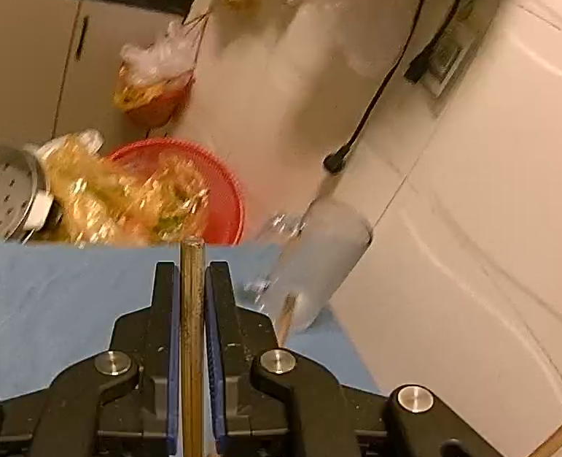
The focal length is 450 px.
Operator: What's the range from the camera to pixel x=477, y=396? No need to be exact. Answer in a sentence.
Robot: The depth of pixel x=477, y=396 is 53cm.
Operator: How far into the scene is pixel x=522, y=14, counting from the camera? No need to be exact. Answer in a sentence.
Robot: In camera coordinates, pixel x=522, y=14 has a depth of 46cm.
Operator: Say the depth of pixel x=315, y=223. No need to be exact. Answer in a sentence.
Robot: The range from the camera to pixel x=315, y=223 is 46cm.
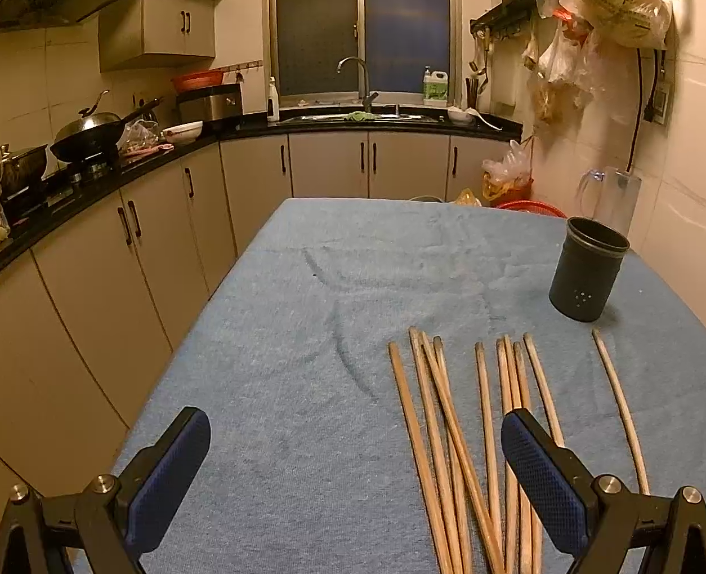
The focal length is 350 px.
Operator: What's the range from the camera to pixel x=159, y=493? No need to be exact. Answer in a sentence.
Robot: The depth of pixel x=159, y=493 is 6cm.
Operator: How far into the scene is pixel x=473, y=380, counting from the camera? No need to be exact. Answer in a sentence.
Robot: In camera coordinates, pixel x=473, y=380 has a depth of 27cm.
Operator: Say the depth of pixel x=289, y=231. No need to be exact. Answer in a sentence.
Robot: The range from the camera to pixel x=289, y=231 is 52cm.
